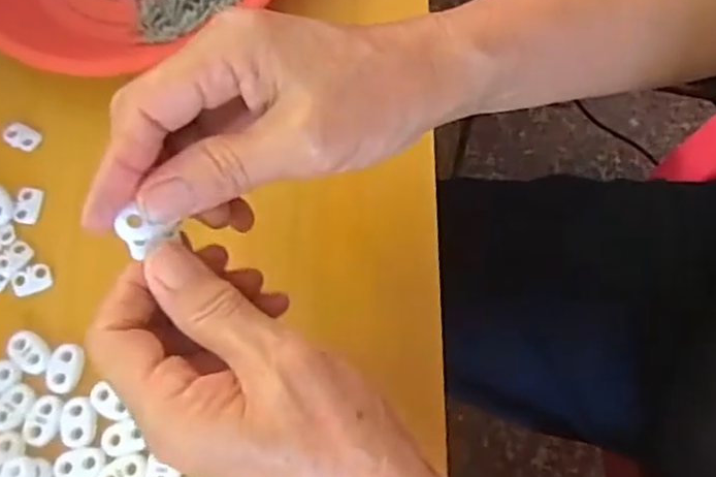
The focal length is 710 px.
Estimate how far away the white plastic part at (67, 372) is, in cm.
32.8
